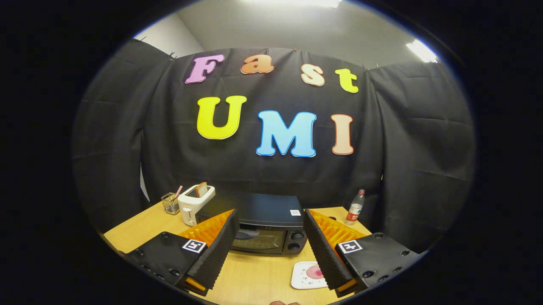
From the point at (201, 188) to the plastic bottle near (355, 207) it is 0.710m.
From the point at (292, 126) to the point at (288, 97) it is 0.208m.
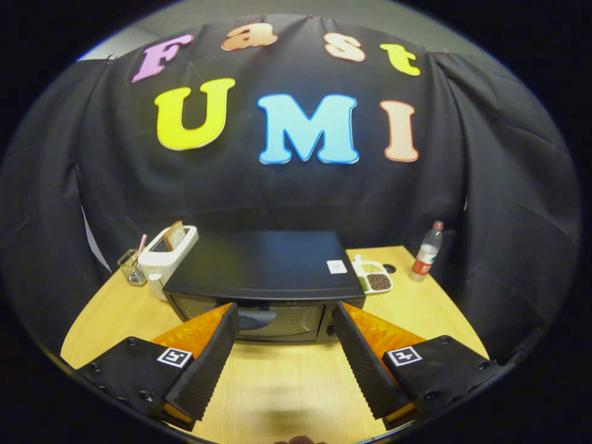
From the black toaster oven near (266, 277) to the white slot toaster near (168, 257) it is 0.244m.
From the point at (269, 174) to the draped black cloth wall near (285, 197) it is 0.109m.
